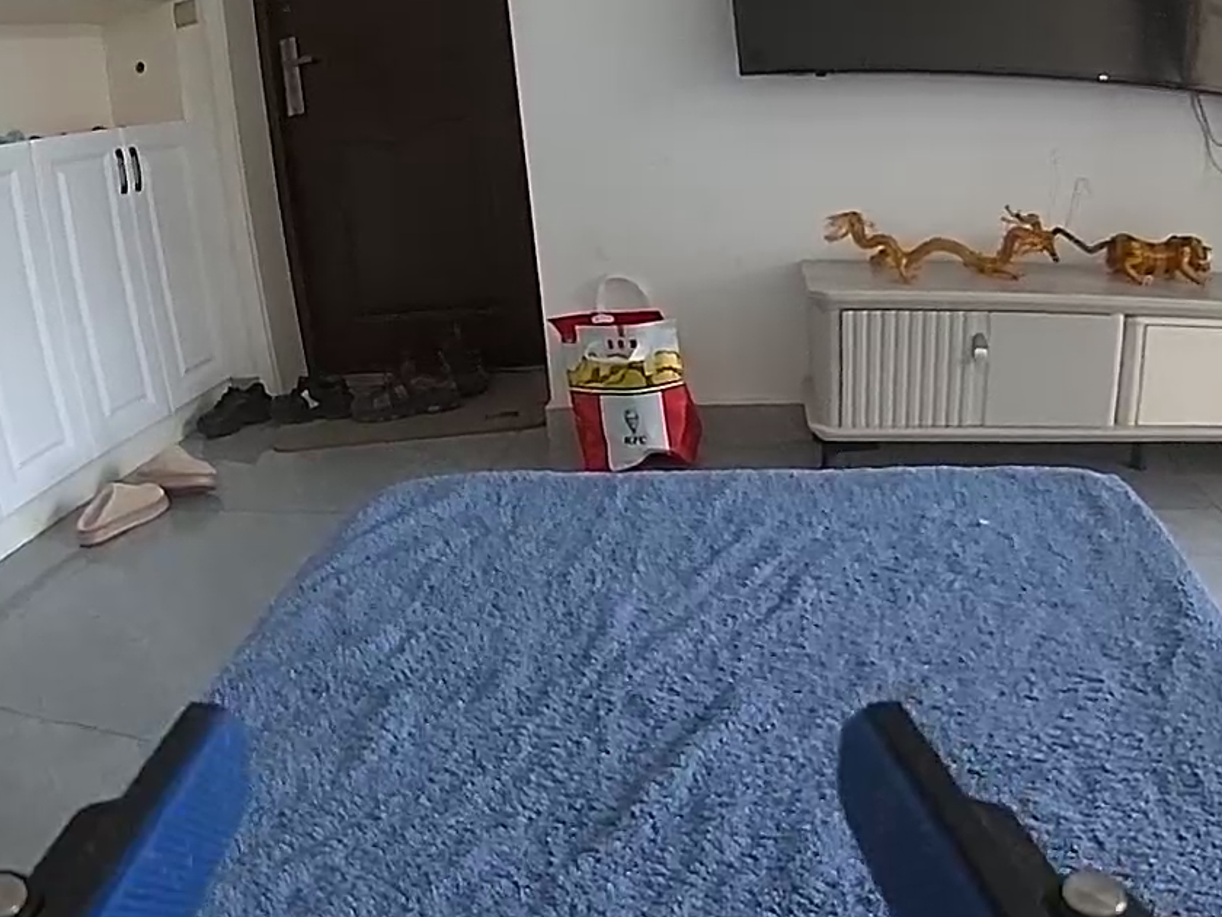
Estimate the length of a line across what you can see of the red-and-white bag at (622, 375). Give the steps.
True size: about 24.5 cm
Edge pixels: (569, 388), (683, 362)
Apparent size = sqrt((683 - 569)^2 + (388 - 362)^2) = 117 px
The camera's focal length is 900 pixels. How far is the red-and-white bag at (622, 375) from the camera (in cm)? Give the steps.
Depth = focal length * true size / apparent size = 900 * 24.5 / 117 = 188.5 cm
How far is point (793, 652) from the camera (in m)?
0.463
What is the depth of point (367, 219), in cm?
267.0
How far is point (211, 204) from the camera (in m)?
2.522
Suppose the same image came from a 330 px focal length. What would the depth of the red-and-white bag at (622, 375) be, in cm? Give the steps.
Depth = focal length * true size / apparent size = 330 * 24.5 / 117 = 69.1 cm
